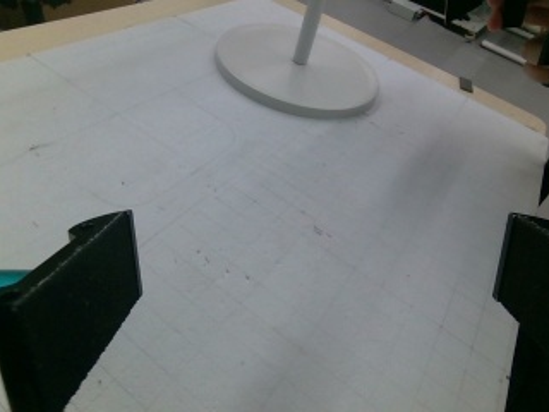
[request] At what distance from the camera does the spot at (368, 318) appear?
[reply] approximately 9.9in
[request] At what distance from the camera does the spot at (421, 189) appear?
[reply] approximately 14.2in
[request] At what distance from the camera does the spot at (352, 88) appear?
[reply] approximately 17.6in
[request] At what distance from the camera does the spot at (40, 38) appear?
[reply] approximately 15.7in
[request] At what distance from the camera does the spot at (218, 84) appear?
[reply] approximately 16.2in
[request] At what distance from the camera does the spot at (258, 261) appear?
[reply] approximately 10.4in
